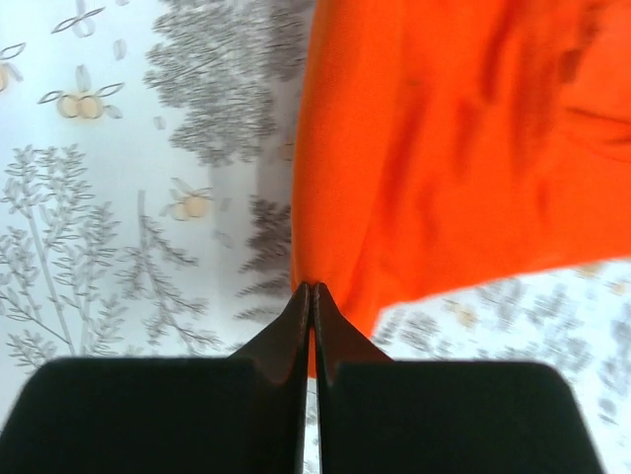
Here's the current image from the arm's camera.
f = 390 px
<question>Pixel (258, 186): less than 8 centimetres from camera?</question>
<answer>No.</answer>
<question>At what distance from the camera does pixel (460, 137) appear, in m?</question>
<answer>0.203 metres.</answer>
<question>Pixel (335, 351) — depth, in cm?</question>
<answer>8.3 centimetres.</answer>
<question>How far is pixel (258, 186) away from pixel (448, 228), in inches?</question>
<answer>4.2 inches.</answer>
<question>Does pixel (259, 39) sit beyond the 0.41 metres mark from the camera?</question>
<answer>No.</answer>
